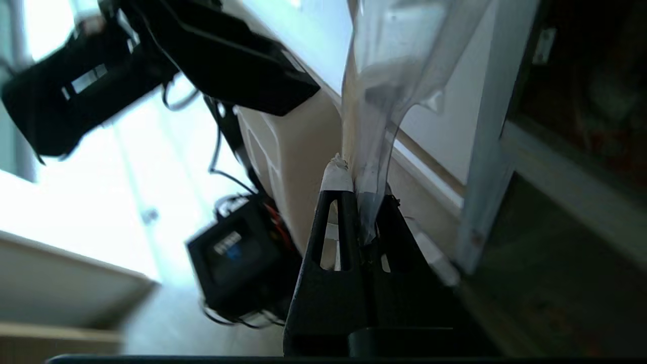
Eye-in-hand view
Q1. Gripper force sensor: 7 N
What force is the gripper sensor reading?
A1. The gripper force sensor reads 7 N.

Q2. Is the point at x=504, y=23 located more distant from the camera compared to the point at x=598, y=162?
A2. No

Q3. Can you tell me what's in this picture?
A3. A tilted view from a robot's wrist or hand-held camera shows black gripper fingers holding a piece of clear plastic, with black equipment and cables on the left and dark framed panels on the right.

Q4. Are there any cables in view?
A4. Yes, there are cables.

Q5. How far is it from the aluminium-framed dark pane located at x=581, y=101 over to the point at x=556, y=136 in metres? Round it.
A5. The point at x=556, y=136 lies at a distance from the aluminium-framed dark pane located at x=581, y=101 of about 0.04 metres.

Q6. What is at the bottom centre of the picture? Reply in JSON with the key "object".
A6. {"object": "black gripper fingers"}

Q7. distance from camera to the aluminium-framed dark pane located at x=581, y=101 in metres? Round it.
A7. From the lens, the aluminium-framed dark pane located at x=581, y=101 is about 0.35 metres away.

